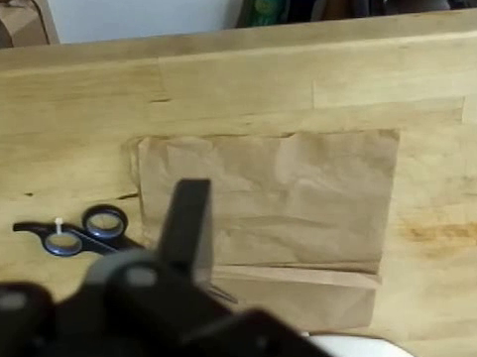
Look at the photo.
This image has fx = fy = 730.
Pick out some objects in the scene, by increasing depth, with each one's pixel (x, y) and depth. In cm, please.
1. brown paper bag: [285, 207], 48.5 cm
2. black scissors: [102, 229], 49.4 cm

